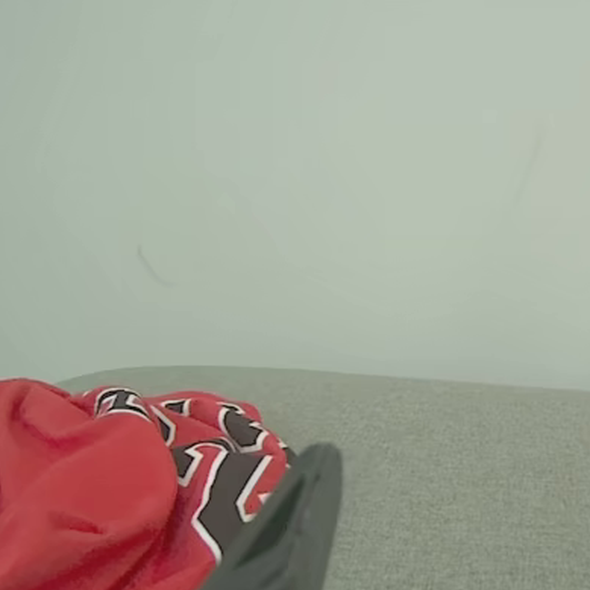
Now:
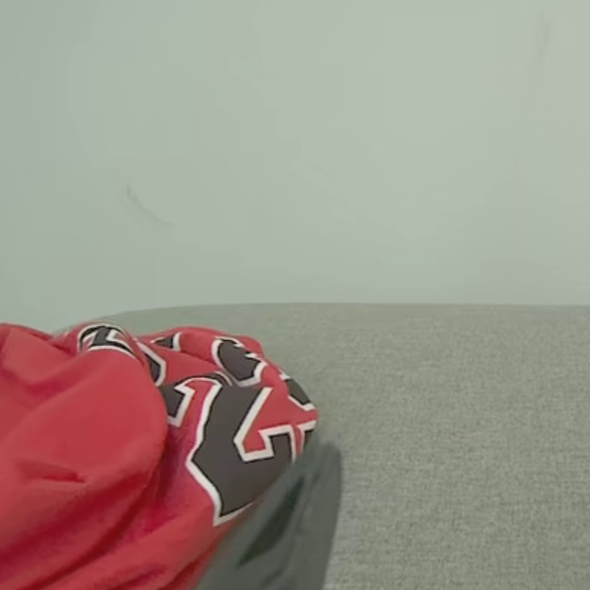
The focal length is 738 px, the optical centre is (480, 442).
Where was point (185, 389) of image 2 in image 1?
[195, 453]
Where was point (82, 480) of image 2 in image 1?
[102, 532]
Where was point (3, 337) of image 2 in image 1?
[25, 391]
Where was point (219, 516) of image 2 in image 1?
[218, 570]
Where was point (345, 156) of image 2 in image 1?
[346, 237]
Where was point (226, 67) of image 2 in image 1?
[243, 150]
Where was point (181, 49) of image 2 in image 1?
[203, 131]
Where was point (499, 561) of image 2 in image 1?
out of view
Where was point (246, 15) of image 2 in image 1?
[266, 106]
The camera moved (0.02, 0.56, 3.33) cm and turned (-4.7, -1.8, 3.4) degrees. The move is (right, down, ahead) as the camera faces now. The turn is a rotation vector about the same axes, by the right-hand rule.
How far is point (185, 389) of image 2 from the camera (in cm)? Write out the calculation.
Match in image 1: (195, 453)
Lens distortion: small
Without the rotation = (195, 453) rotated by (4.7, 1.8, -3.4) degrees = (220, 409)
Parallax in x = 220 - 185 = 35 px
Pixels from centre = 220 - 480 = -260 px
Depth = (focal length * move right - pixels from centre * move ahead) / parallax = (738 * 0.02 - (-260) * 3.33) / 35 = (14.76 - (-865.8)) / 35 = 880.56 / 35 = 25.2 cm
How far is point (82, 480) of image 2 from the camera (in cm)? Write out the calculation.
Match in image 1: (102, 532)
Lens distortion: small
Without the rotation = (102, 532) rotated by (4.7, 1.8, -3.4) degrees = (138, 491)
Parallax in x = 138 - 82 = 56 px
Pixels from centre = 138 - 480 = -342 px
Depth = (focal length * move right - pixels from centre * move ahead) / parallax = (738 * 0.02 - (-342) * 3.33) / 56 = (14.76 - (-1138.86)) / 56 = 1153.62 / 56 = 20.6 cm
